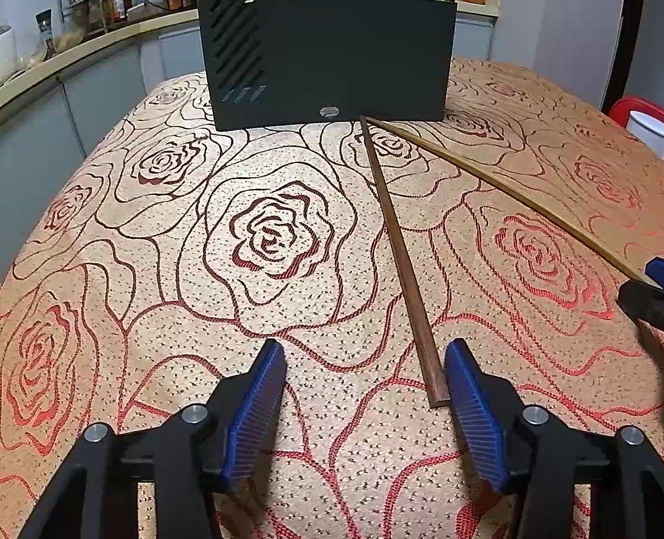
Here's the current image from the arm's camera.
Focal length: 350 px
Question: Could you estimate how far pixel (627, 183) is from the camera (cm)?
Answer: 22.2 cm

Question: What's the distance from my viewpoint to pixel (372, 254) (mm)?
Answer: 168 mm

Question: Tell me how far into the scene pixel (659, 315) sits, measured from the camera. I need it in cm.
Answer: 10.8 cm

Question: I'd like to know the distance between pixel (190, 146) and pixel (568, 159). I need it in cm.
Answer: 32.8 cm

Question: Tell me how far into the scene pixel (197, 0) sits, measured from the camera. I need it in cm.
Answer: 20.0 cm

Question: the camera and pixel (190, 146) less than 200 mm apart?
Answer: no

